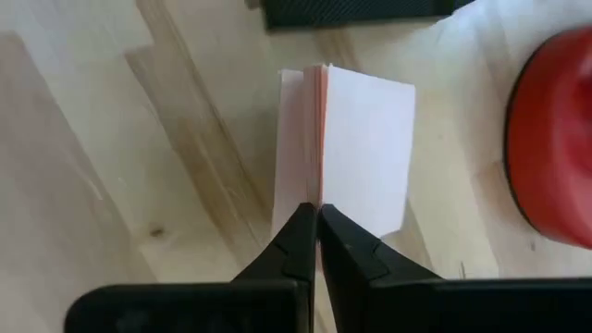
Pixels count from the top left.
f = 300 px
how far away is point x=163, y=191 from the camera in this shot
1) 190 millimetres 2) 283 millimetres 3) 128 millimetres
3
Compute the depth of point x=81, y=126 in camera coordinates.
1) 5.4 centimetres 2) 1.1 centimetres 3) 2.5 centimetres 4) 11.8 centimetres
4
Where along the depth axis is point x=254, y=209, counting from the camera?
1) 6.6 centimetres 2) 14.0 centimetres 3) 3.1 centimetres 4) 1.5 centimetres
2
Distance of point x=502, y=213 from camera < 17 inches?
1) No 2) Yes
2
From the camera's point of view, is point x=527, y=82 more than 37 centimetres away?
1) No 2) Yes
1
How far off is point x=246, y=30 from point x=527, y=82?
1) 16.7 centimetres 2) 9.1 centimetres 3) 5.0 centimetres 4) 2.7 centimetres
1
